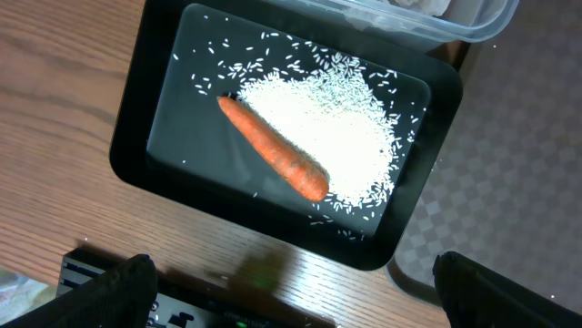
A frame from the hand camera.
[request] Quick check: width of the small orange carrot @ (274,158)?
[1] 0.248m
[2] 0.053m
[3] 0.025m
[4] 0.115m
[reply] [3] 0.025m
[request] Sanity check: how long is the small orange carrot @ (274,158) really?
[1] 0.016m
[2] 0.032m
[3] 0.134m
[4] 0.066m
[reply] [3] 0.134m
[request] Find the distance between the black tray @ (146,119) and the camera.
[1] 0.137m
[2] 0.291m
[reply] [2] 0.291m
[request] How long would a straight line from the small orange carrot @ (274,158) to the black tray @ (146,119) be?
[1] 0.135m
[2] 0.087m
[3] 0.056m
[reply] [1] 0.135m
